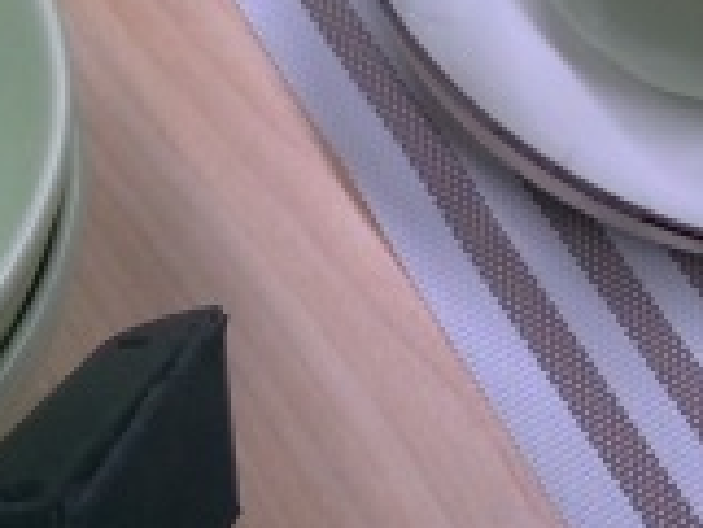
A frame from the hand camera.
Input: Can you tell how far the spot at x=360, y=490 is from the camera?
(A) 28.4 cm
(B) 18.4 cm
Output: B
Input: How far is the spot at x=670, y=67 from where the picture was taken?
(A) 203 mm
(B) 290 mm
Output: A
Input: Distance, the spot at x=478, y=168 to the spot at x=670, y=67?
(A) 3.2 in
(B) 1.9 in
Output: B
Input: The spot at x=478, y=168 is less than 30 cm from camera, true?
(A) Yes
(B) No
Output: A
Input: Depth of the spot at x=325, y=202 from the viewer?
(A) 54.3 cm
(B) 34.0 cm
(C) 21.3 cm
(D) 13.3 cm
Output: C
